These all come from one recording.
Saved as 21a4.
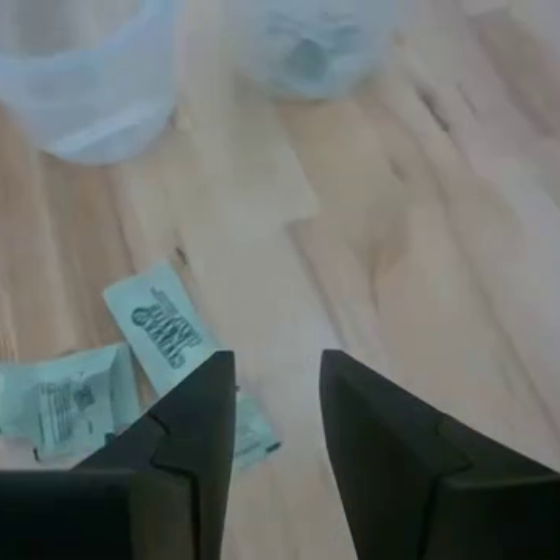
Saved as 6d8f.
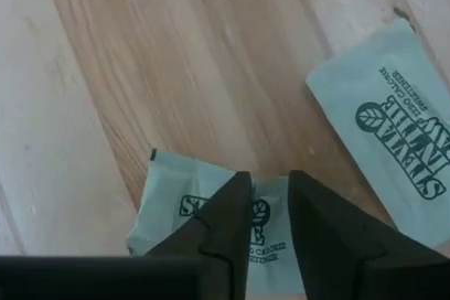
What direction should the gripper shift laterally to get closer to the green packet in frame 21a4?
left
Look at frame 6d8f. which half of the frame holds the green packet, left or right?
right
